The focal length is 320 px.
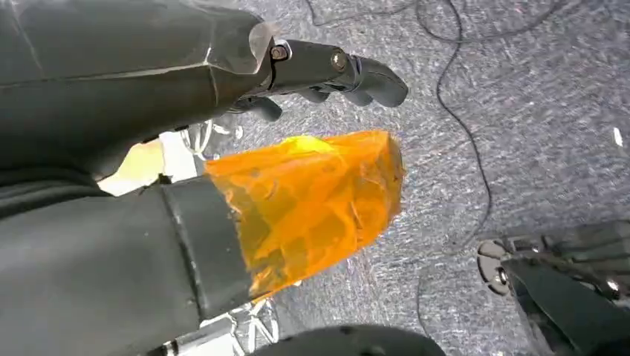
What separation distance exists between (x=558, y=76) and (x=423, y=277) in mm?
386

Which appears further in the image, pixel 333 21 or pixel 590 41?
pixel 333 21

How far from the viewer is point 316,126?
74.7 cm

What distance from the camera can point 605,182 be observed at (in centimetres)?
40.0

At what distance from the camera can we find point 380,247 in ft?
2.144

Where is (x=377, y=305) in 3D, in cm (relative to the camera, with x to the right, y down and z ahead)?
(12.1, 26.8, 67.2)

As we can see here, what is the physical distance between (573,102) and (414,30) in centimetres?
27.5

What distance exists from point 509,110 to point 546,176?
0.109m

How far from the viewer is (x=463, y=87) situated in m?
0.512

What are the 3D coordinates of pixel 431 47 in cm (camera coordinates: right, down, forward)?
(19.0, -22.8, 54.4)

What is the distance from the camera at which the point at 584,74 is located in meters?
0.406

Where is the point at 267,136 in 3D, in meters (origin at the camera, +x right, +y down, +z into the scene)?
(-0.146, -0.121, 0.881)

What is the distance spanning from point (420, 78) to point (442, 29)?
84mm

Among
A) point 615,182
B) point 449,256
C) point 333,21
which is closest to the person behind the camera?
point 615,182

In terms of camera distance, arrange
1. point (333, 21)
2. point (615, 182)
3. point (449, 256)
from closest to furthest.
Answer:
point (615, 182) < point (449, 256) < point (333, 21)

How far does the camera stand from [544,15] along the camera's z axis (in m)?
0.430

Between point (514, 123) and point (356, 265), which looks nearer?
point (514, 123)

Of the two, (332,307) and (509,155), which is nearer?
(509,155)

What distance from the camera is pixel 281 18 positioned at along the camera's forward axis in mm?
799

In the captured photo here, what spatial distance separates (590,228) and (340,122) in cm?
46.2

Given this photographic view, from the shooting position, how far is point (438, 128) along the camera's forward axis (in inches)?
21.53

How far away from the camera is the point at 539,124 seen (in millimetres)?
444

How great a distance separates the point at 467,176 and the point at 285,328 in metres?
0.661
